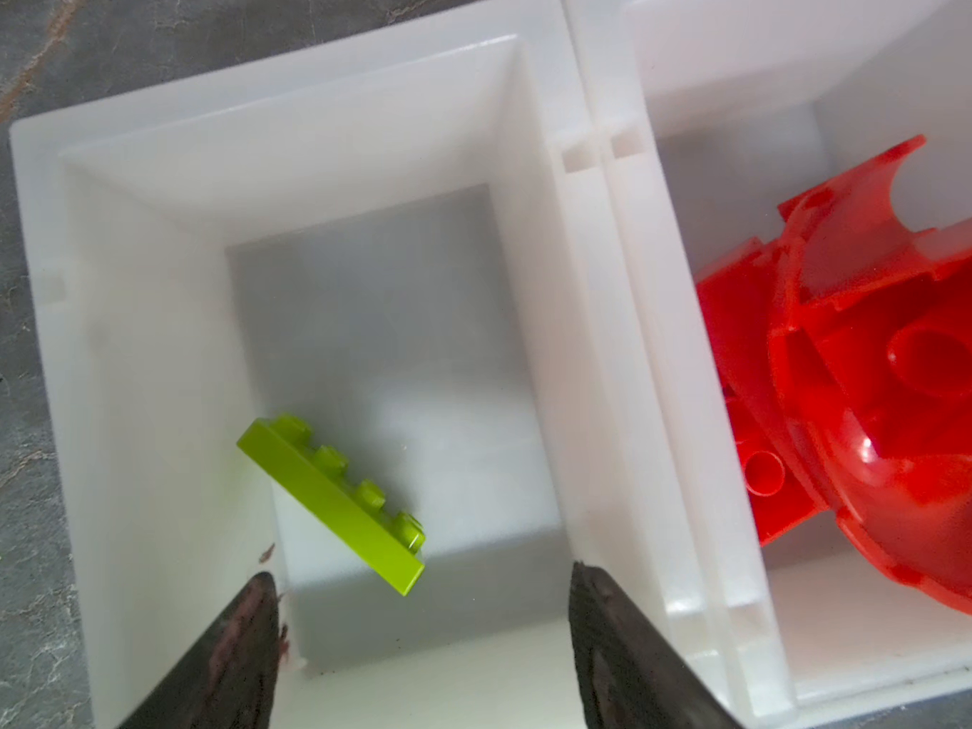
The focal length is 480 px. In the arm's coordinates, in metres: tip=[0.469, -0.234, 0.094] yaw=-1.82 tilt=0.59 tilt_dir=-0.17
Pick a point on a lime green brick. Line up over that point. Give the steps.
Lime green brick: at (384, 538)
Spot straight below the gripper: (434, 516)
Offset right in the picture: about -0.014 m
Offset up in the picture: about 0.001 m
Picture right, in the arm's axes = (cos(yaw), sin(yaw)) = (cos(-1.82), sin(-1.82)) = (-0.247, -0.969)
Picture up, in the arm's axes = (-sin(yaw), cos(yaw)) = (0.969, -0.247)
Move = offset right * picture right + offset up * picture up = -0.014 * (-0.247, -0.969) + 0.001 * (0.969, -0.247) = (0.004, 0.013) m
New position = tip + move = (0.469, -0.234) + (0.004, 0.013) = (0.473, -0.221) m
Distance to move = sqrt(0.004^2 + 0.013^2) = 0.014 m
Already lined up (within 0.02 m)? 0.014 < 0.02, so yes
